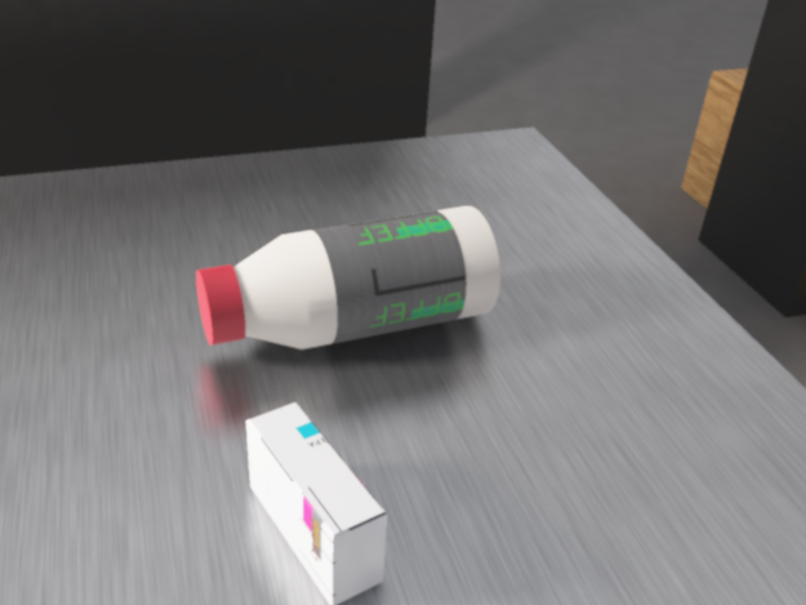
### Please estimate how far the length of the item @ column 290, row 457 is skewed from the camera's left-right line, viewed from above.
Roughly 56°

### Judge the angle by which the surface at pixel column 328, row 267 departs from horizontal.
Roughly 37°

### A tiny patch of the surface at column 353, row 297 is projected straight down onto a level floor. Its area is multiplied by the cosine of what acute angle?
Roughly 70°

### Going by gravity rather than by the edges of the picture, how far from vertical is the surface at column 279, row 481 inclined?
Roughly 0°

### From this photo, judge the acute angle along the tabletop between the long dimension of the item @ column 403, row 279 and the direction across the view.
Roughly 22°

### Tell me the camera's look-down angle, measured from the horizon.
Roughly 35°

